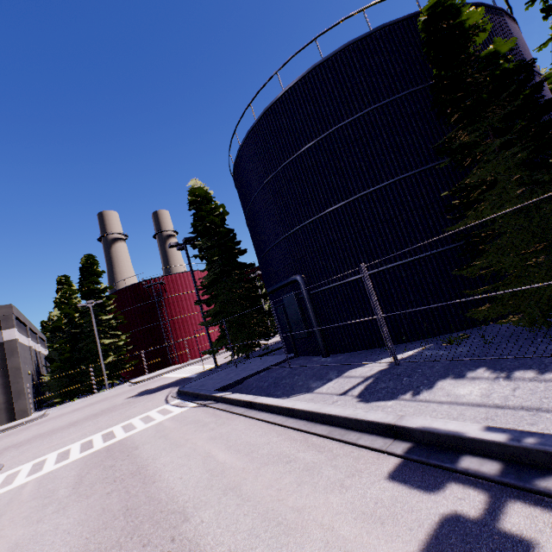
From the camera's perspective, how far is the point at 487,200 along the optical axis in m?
8.28

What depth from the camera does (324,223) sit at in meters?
12.1

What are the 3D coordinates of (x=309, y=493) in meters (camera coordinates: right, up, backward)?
(0.47, -3.10, -3.93)

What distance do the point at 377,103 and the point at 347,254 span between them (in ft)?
20.0

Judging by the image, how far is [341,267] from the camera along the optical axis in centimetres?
1175

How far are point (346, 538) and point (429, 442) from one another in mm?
1908

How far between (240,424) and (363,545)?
517 centimetres

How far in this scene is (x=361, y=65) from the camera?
11.2 meters

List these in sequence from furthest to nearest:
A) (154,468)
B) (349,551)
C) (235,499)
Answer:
(154,468)
(235,499)
(349,551)

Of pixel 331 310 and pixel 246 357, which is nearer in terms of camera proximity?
pixel 331 310

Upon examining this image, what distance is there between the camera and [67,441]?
39.2 feet

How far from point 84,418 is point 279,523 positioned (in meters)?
18.3

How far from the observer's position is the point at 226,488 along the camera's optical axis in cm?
469

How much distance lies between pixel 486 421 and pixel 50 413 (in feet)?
110

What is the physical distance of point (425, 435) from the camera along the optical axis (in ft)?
13.6

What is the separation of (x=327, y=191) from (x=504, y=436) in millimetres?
10200

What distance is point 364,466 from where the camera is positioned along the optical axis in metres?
4.17

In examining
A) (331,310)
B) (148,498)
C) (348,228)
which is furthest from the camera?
(331,310)

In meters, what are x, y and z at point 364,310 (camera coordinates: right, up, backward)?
(3.61, -1.43, -11.28)

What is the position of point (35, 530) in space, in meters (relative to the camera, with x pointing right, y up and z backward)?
(-4.57, -4.83, -5.25)

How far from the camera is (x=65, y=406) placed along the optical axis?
1052 inches

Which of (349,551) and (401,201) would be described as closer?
(349,551)

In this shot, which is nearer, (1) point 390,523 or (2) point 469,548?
(2) point 469,548
